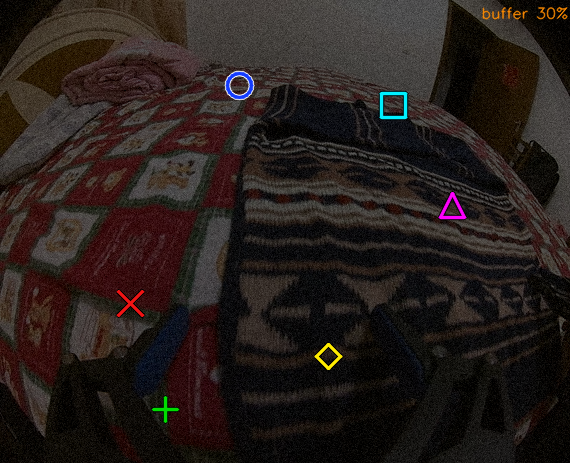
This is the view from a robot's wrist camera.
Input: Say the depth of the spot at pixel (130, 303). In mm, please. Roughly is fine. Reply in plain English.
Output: Depth: 109 millimetres.
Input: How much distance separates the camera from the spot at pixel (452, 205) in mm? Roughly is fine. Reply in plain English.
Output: About 194 millimetres.
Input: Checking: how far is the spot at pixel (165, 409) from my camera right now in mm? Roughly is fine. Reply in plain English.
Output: The camera is 78 millimetres from the spot at pixel (165, 409).
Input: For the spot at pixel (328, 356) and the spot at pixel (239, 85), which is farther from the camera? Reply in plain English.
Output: It's the spot at pixel (239, 85).
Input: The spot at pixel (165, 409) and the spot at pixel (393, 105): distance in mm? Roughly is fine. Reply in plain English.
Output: Just about 837 millimetres.
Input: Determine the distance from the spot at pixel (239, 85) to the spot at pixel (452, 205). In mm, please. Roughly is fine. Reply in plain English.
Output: roughly 604 millimetres
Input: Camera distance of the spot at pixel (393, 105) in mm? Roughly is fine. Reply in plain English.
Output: About 540 millimetres.
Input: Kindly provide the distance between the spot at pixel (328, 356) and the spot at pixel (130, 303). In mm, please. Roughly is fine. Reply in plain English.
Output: Approximately 118 millimetres.
